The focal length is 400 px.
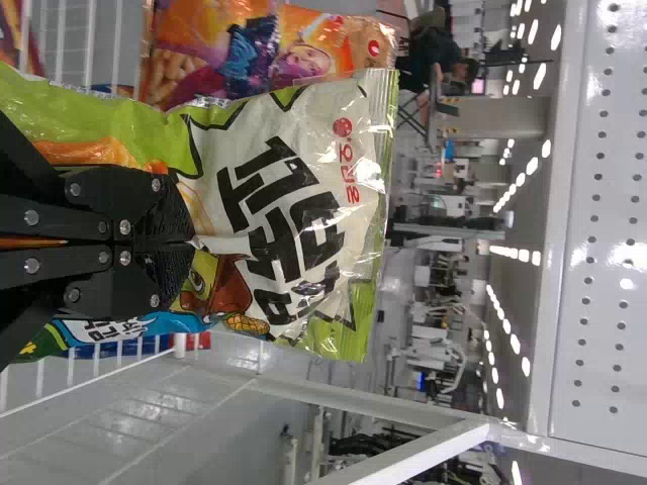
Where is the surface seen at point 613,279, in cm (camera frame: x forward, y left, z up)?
(29.7, -21.4, -3.0)

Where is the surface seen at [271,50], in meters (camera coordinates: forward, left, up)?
(0.319, 0.045, 0.153)

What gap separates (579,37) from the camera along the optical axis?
303 mm

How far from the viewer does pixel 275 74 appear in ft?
1.060

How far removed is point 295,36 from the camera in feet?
1.051

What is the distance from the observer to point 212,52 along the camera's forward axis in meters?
0.316

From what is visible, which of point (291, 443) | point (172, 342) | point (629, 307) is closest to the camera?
point (629, 307)

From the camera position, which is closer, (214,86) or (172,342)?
(214,86)

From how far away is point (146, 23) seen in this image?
0.326 m

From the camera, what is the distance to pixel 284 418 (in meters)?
2.933

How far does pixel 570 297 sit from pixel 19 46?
1.921ft

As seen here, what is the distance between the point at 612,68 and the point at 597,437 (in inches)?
11.03

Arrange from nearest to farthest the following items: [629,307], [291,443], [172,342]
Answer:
1. [629,307]
2. [172,342]
3. [291,443]

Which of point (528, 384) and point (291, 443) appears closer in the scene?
point (528, 384)

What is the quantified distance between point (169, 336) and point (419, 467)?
0.281 meters

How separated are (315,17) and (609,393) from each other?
372mm

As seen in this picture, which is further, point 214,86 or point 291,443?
point 291,443

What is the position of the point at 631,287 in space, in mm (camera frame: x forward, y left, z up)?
(293, -225, -35)

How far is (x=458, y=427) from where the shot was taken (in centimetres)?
31.1

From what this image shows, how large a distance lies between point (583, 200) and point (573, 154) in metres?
0.037

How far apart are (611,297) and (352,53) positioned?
0.920 feet

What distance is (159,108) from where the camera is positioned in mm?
332

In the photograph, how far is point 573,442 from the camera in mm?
306
